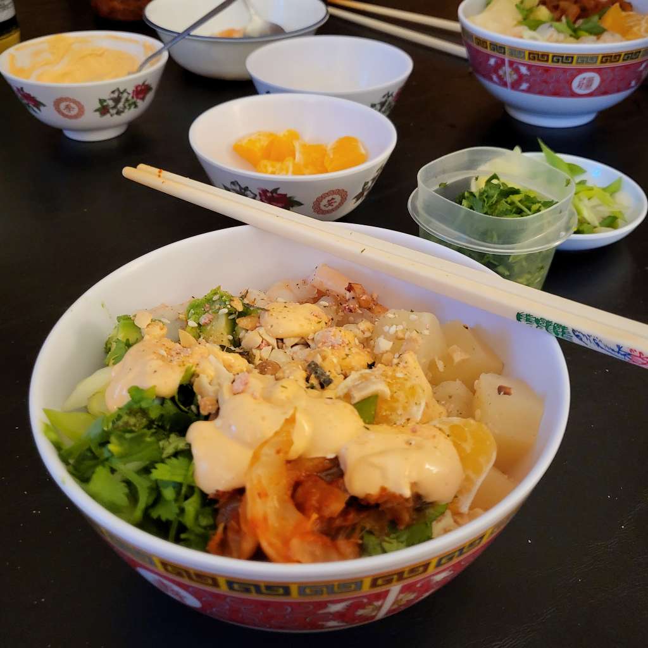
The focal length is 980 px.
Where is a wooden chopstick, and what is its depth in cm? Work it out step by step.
Location: (401, 32)
Endpoints: (328, 9), (467, 53)
Apparent span = √((467 - 328)² + (53 - 9)²) = 146 px
Real span ≈ 11.7 cm
Depth = focal length · real span / apparent span = 980 · 11.7 / 146 = 78.5 cm
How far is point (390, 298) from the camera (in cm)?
44.3
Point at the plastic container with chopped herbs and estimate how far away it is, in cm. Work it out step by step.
Location: (495, 210)
Endpoints: (417, 184), (569, 233)
Apparent span = √((569 - 417)² + (233 - 184)²) = 160 px
Real span ≈ 8.0 cm
Depth = focal length · real span / apparent span = 980 · 8.0 / 160 = 49.0 cm
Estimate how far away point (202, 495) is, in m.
0.348
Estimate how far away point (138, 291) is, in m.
0.423
